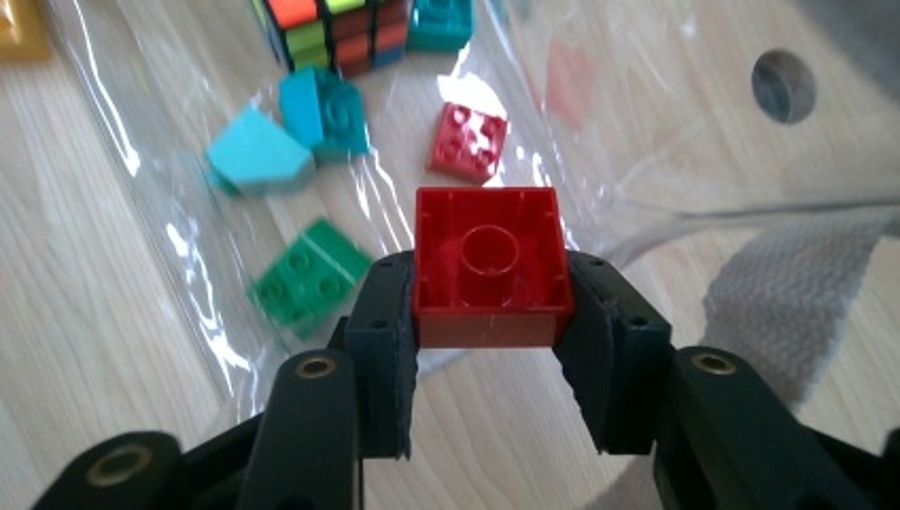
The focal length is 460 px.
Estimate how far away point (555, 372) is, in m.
0.24
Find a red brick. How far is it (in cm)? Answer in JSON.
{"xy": [489, 264], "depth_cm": 9.9}
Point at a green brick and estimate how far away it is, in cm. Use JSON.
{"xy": [306, 283], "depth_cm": 19.1}
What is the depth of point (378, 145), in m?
0.22
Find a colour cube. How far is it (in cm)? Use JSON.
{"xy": [334, 30], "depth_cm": 17.6}
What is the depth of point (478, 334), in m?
0.09
